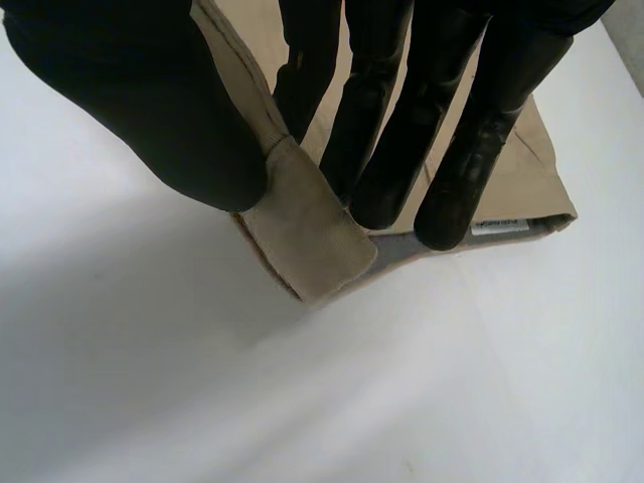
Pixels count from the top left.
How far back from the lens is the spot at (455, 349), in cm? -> I'd estimate 26.6 cm.
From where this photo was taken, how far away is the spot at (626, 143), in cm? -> It's roughly 54.2 cm from the lens.
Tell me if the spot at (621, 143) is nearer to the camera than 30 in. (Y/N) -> Y
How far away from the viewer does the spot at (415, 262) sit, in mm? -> Roughly 272 mm from the viewpoint.
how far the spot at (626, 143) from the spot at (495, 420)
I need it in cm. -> I get 48.3 cm.
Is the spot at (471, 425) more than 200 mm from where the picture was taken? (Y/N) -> Y
